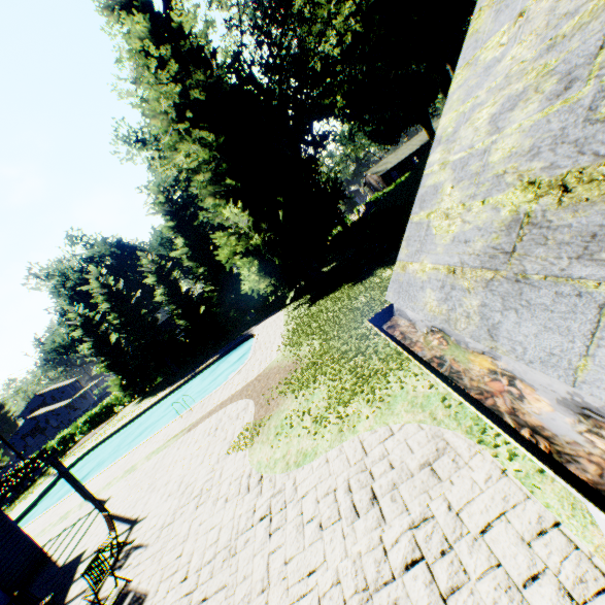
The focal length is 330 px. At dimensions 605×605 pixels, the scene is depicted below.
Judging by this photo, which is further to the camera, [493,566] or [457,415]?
[457,415]

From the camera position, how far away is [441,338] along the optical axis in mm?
1865

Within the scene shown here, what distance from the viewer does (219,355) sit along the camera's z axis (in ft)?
92.6

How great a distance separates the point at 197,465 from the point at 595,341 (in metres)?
12.5

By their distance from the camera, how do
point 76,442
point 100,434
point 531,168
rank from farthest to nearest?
1. point 76,442
2. point 100,434
3. point 531,168

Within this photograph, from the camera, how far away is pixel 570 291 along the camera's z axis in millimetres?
963

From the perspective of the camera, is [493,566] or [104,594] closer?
[493,566]

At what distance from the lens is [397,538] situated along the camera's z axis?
466 centimetres

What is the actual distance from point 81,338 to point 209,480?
48.7 m

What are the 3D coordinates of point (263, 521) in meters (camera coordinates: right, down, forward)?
(-0.80, 4.46, 6.73)

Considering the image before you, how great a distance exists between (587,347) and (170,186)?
141ft

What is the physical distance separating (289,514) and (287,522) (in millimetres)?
146

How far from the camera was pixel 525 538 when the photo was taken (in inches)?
147

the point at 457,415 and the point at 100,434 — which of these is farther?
the point at 100,434

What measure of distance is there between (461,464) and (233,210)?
19.8m

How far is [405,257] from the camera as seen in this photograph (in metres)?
2.27

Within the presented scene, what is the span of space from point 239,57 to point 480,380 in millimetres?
23640

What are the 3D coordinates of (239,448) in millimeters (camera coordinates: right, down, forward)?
(-1958, 4557, 10275)

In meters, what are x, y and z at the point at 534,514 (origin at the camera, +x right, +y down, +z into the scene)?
(2.72, 2.50, 3.87)

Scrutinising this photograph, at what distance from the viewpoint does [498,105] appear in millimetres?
1614

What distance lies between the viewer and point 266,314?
103 feet

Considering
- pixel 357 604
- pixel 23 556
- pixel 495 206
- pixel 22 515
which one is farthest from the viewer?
pixel 22 515

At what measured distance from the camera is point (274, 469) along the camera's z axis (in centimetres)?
808
